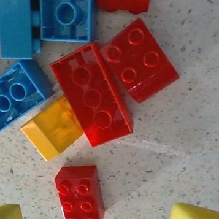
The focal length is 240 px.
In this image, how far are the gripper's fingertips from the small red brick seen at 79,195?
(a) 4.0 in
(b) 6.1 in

(a) 4.0 in

